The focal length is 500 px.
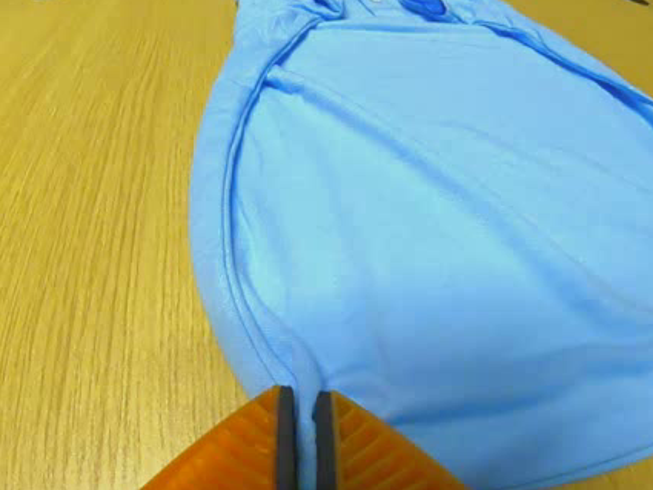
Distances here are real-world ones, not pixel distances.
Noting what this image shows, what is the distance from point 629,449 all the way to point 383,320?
0.358 ft

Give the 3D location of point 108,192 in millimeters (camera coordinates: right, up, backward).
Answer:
(-101, 26, -210)

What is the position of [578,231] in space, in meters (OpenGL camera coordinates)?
(0.116, 0.005, -0.205)

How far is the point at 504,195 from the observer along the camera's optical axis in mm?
218

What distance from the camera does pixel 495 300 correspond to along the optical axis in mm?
179

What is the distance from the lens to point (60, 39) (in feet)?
1.08

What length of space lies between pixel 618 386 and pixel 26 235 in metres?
0.25

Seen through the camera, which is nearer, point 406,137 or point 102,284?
point 102,284

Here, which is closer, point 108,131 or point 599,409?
point 599,409

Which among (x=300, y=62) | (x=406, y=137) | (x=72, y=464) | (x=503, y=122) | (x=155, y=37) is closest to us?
(x=72, y=464)

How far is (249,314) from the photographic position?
16.8 centimetres

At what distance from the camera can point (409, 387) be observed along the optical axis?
0.511 ft

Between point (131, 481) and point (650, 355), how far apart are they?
0.627 ft

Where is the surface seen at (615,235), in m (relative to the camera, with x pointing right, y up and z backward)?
(0.136, 0.003, -0.202)

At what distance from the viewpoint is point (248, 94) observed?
0.26 m

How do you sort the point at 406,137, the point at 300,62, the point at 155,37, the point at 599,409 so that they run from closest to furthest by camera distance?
the point at 599,409 → the point at 406,137 → the point at 300,62 → the point at 155,37

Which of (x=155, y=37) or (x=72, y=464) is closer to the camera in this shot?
(x=72, y=464)

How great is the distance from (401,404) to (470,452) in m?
0.03

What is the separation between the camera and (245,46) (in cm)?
29.8

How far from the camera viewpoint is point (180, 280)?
0.593 ft

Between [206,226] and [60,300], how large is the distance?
68 mm

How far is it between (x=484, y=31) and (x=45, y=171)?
347 mm

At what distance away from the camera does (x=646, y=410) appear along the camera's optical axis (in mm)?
146
